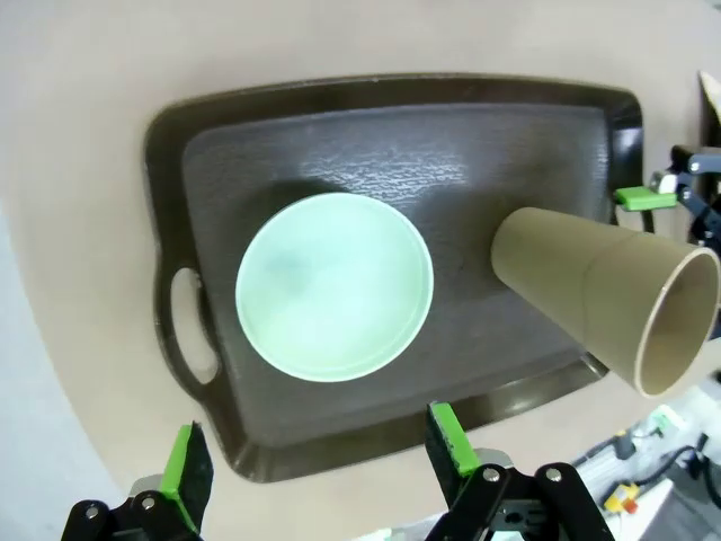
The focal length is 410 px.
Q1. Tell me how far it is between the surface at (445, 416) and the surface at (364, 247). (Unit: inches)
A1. around 6.2 inches

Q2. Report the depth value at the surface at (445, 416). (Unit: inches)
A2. around 4.9 inches

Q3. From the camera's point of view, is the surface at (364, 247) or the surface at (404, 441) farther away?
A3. the surface at (404, 441)

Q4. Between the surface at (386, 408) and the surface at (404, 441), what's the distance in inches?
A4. around 1.3 inches

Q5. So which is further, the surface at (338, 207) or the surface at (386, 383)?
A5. the surface at (386, 383)

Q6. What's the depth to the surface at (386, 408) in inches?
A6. around 13.2 inches

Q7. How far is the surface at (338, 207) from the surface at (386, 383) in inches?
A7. around 6.5 inches

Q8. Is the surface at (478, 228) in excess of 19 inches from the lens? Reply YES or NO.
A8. NO

